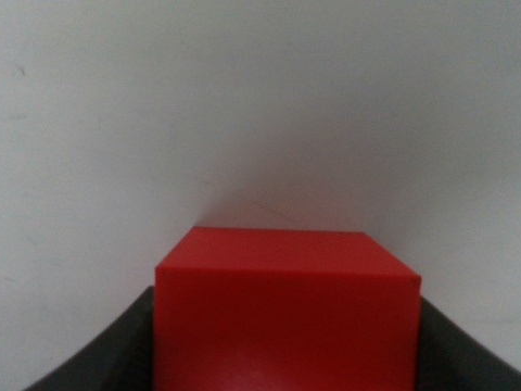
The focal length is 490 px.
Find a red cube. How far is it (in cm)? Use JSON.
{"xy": [287, 304], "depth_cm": 9.3}
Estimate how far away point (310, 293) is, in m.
0.09
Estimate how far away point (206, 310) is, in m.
0.09
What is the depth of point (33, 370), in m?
0.14
